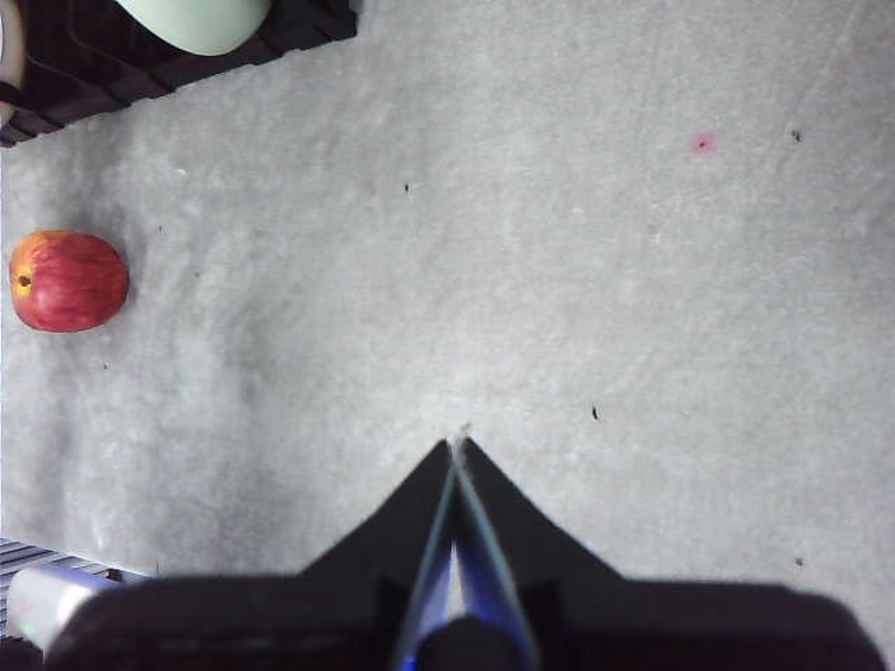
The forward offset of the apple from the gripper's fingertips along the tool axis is 303 millimetres.
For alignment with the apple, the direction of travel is left.
